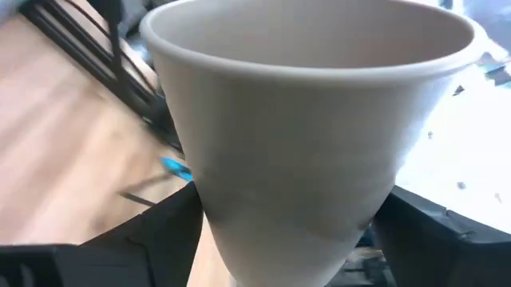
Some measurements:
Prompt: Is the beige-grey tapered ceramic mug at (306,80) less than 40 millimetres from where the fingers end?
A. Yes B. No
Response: B

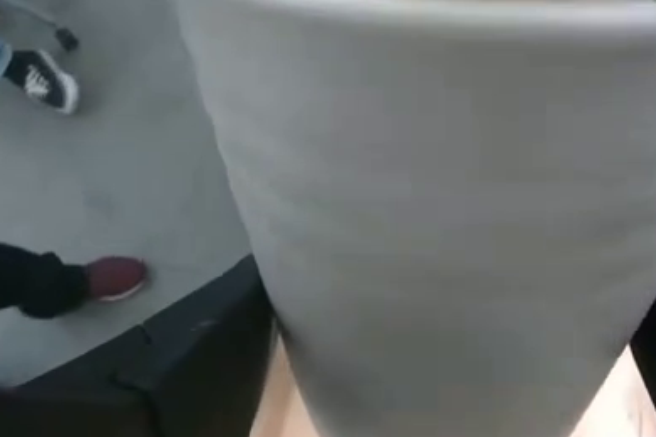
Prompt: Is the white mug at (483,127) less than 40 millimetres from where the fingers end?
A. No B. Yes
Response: A

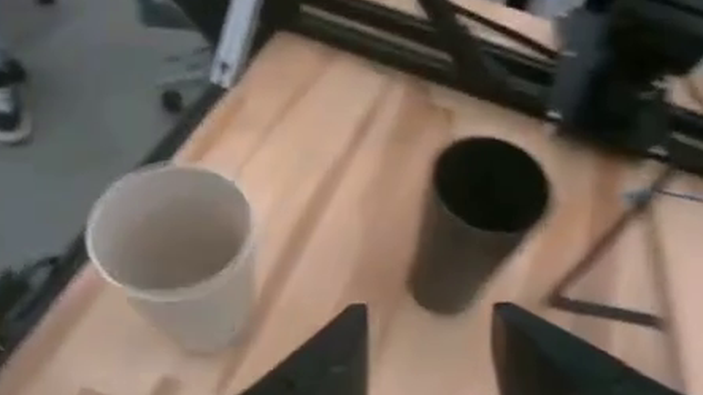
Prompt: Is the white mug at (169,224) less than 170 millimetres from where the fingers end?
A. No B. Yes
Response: A

